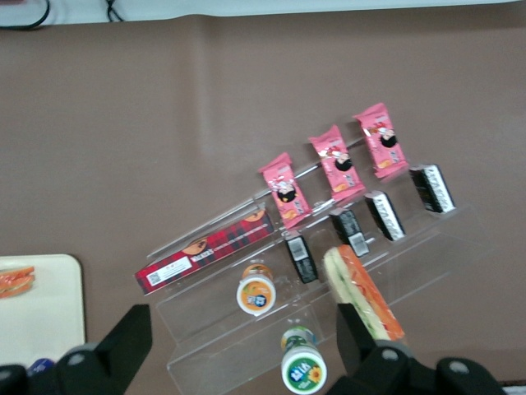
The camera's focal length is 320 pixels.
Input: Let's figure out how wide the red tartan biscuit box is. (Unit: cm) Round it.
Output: 4
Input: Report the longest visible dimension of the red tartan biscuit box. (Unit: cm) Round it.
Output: 24
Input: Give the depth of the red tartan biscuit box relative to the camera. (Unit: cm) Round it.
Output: 50
